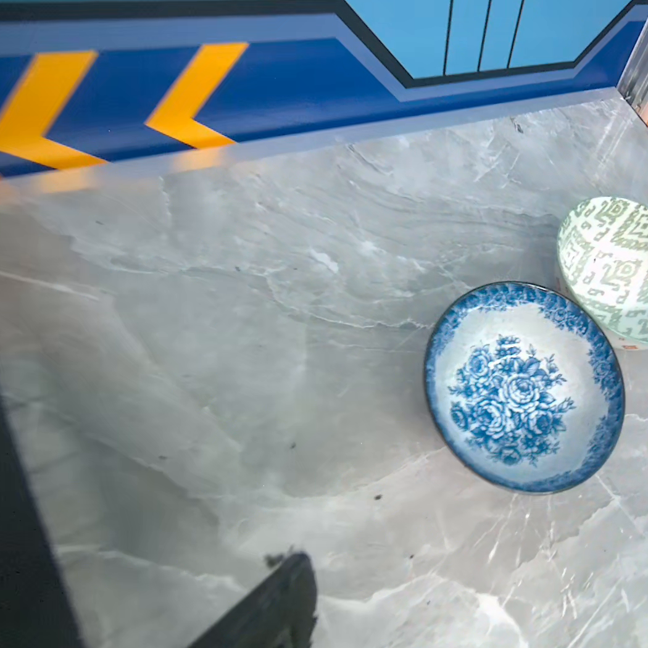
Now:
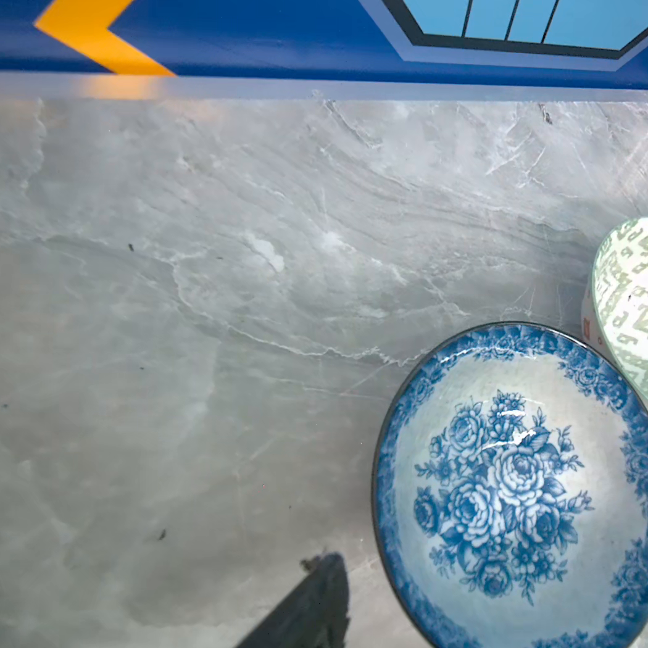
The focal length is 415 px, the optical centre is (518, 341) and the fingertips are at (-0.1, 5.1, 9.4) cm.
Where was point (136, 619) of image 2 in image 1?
[288, 494]
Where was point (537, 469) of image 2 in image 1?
[534, 387]
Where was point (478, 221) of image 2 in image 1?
[472, 218]
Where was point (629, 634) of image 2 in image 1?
[597, 465]
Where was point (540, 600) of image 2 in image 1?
[542, 465]
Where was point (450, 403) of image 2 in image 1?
[466, 345]
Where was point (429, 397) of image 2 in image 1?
[451, 340]
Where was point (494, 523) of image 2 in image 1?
[507, 424]
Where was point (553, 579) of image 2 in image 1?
[550, 453]
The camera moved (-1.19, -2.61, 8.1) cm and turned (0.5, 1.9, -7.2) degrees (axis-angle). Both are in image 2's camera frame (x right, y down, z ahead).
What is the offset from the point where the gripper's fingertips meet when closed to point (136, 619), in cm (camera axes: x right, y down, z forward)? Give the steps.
Match in image 1: (288, 494)
Lens distortion: small
Without the rotation = (288, 494) rotated by (-0.5, -1.9, 7.2) degrees = (251, 470)
Parallax in y = 470 − 619 = -149 px
Pixels from centre = 470 − 341 = 129 px
Depth = (focal length × move down − pixels from centre × move ahead) / parallax = (415 × (-2.61) − 129 × 8.1) / (-149) = (-1083.15 − 1044.9) / (-149) = -2128.05 / (-149) = 14.3 cm
Right of the camera ≈ -13.2 cm
Down from the camera ≈ 9.0 cm
From the fingertips = (right, down, depth) − fingertips = (-13.2, 9.0, 14.3) − (-0.1, 5.1, 9.4) = (-13.1, 3.9, 4.9) cm
Is that point where the fingertips would close? no
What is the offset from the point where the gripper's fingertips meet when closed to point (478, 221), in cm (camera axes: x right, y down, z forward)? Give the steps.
Match in image 1: (472, 218)
Lens distortion: small
Without the rotation = (472, 218) rotated by (-0.5, -1.9, 7.2) degrees = (474, 216)
Parallax in y = 216 − 221 = -5 px, too small to triangulate
Depth by eye ≈ 26.6 cm
Right of the camera ≈ -2.6 cm
Down from the camera ≈ -7.2 cm
From the fingertips = (right, down, depth) − fingertips = (-2.6, -7.2, 26.6) − (-0.1, 5.1, 9.4) = (-2.5, -12.3, 17.2) cm
Is that point where the fingertips would close? no
